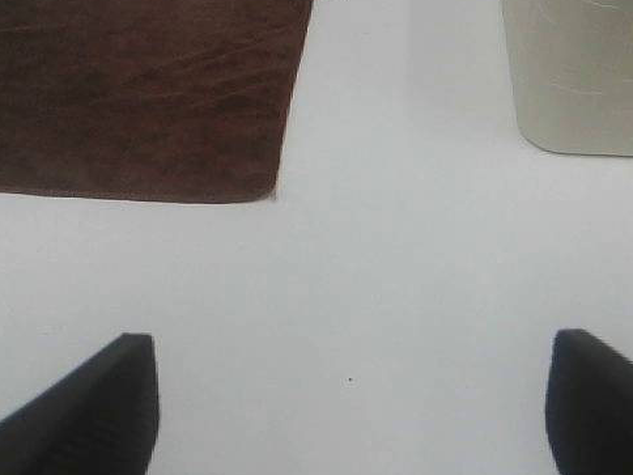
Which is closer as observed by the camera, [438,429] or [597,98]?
[438,429]

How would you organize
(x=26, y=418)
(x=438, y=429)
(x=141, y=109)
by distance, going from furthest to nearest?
1. (x=141, y=109)
2. (x=438, y=429)
3. (x=26, y=418)

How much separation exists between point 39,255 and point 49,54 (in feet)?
0.686

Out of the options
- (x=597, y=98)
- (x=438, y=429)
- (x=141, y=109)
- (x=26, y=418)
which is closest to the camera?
(x=26, y=418)

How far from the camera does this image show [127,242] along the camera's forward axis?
439mm

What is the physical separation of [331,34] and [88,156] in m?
0.228

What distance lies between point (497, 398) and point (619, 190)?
0.187m

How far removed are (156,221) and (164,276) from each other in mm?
46

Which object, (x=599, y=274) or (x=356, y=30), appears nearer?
(x=599, y=274)

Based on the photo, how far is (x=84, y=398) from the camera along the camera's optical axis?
0.311 ft

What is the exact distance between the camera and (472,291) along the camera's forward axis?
0.405m

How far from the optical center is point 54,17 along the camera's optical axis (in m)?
0.587

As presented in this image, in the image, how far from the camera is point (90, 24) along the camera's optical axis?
1.905ft

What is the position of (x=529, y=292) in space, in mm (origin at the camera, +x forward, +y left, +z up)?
(403, -132, -34)

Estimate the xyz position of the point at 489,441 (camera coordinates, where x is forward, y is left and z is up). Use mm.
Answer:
(349, -92, -108)

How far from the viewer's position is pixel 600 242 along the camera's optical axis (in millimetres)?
424

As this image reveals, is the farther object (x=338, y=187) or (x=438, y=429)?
(x=338, y=187)

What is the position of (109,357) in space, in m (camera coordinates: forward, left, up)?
(0.107, 0.033, -0.019)

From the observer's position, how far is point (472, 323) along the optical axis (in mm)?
392

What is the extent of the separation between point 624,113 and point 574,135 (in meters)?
0.036

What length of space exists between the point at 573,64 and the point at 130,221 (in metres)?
0.310

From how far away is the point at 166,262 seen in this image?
0.428 m

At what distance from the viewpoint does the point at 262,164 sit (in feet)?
1.562
